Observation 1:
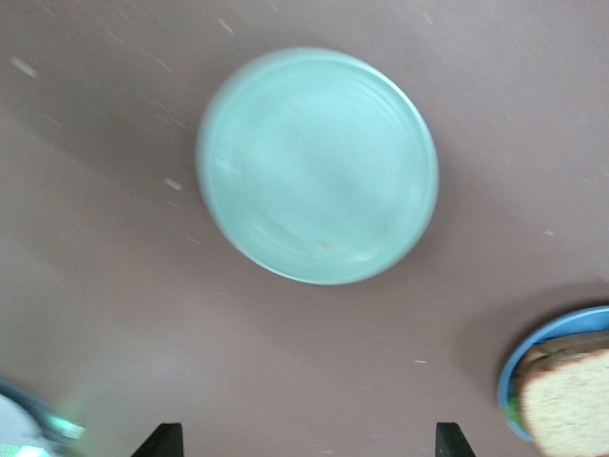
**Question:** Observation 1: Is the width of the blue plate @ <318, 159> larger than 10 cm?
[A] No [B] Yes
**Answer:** B

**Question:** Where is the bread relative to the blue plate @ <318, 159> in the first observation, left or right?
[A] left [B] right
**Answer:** B

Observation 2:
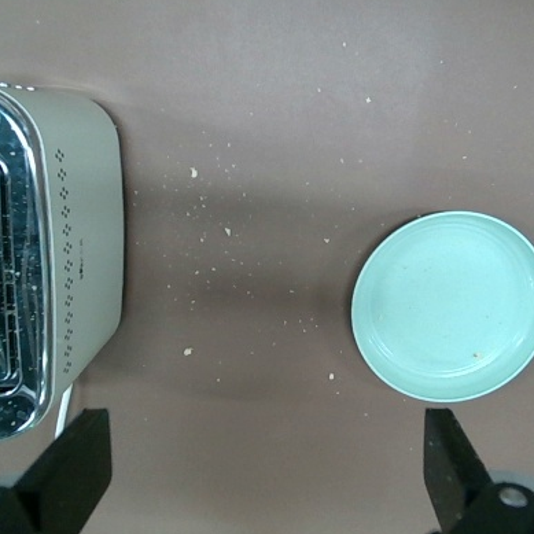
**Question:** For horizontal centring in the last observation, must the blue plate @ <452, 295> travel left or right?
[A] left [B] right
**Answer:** A

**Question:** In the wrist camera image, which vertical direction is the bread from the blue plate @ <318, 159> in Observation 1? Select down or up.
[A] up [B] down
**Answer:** B

